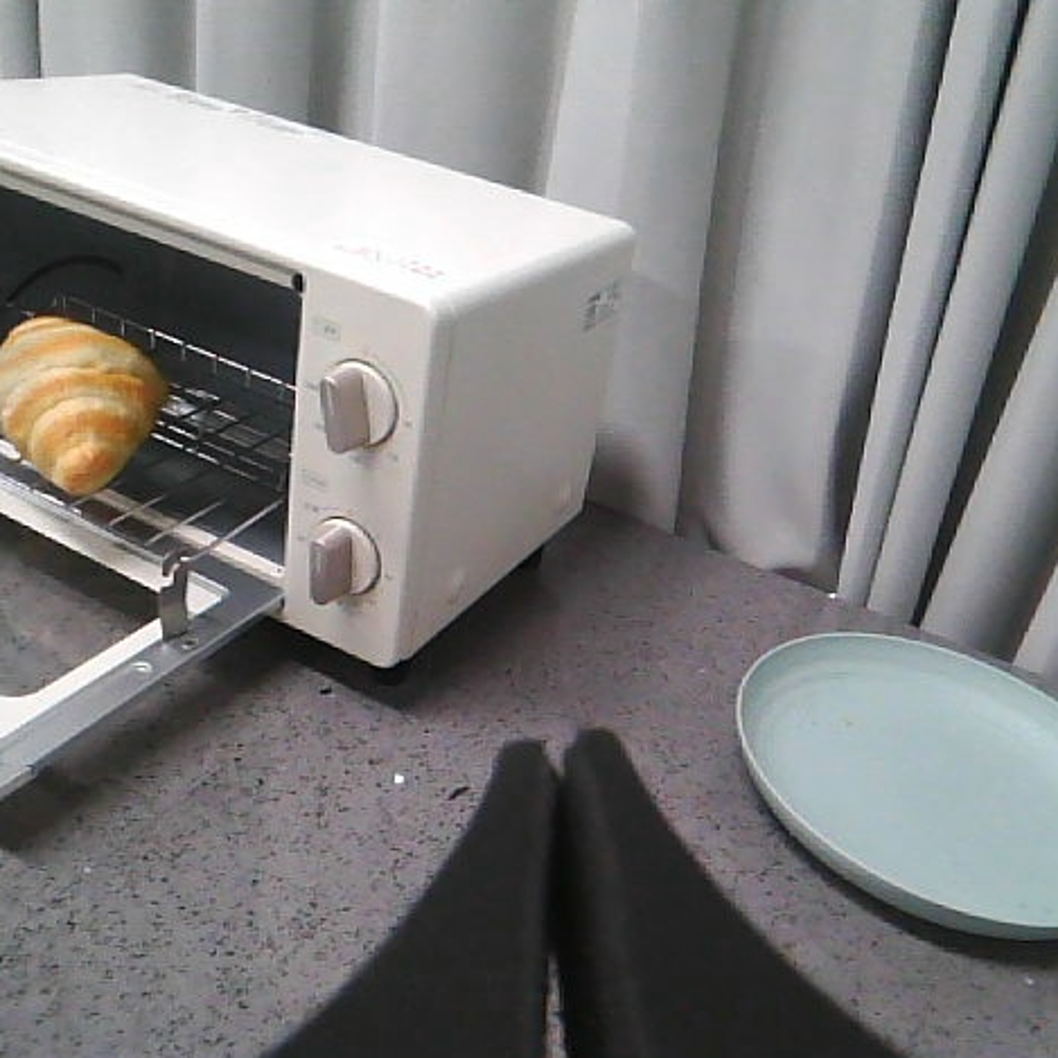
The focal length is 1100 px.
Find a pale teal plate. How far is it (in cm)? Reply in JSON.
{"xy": [937, 779], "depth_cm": 54.8}
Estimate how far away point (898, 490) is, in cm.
67.1
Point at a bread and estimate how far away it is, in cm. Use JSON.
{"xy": [75, 395], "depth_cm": 50.8}
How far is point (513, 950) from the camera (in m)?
0.075
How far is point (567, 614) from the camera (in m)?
0.629
